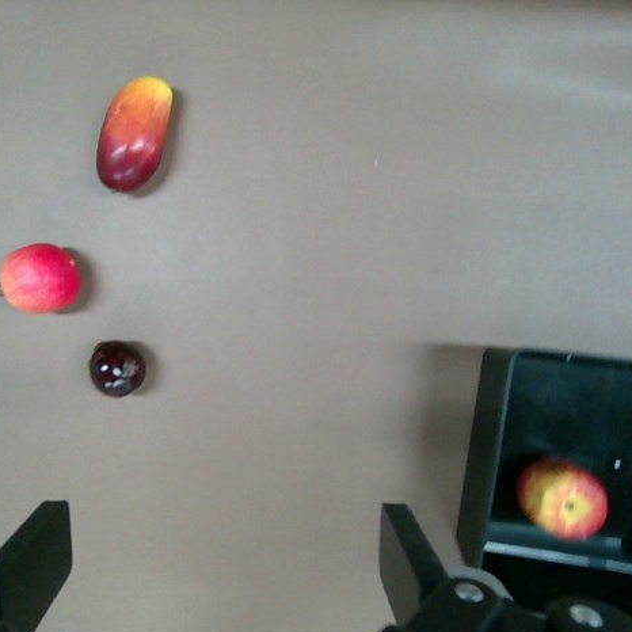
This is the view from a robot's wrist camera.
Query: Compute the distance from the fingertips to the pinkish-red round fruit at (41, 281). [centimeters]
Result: 44.5 cm
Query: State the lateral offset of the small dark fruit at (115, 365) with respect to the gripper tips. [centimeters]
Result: left 13.8 cm
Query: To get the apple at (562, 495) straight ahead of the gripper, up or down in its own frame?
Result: down
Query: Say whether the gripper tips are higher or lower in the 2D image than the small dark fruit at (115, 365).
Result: lower
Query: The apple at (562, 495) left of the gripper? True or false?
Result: false
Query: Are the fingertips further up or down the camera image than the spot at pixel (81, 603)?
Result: up
